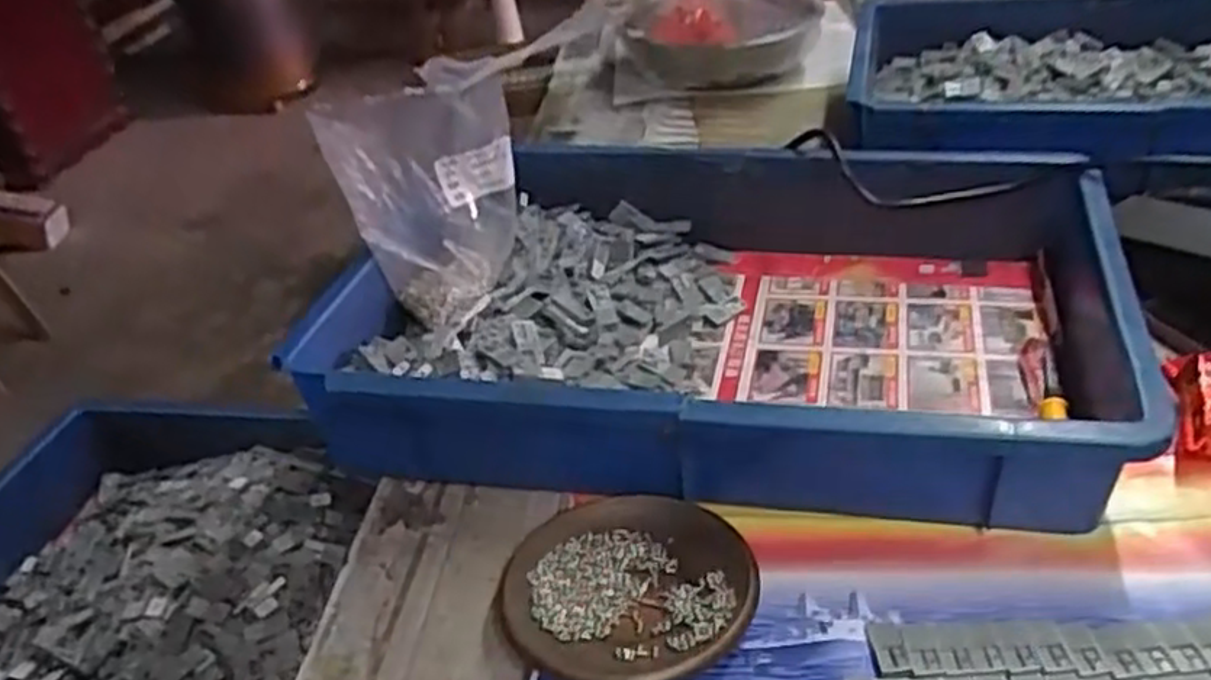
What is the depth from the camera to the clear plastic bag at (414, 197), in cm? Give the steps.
Opposite edges: (437, 69), (437, 326)
Real size across the view: about 15.2 cm
Size in the image = 326 - 69 = 257 px
Focal length: about 970 px
Depth = focal length * real size / size in the image = 970 * 15.2 / 257 = 57.4 cm
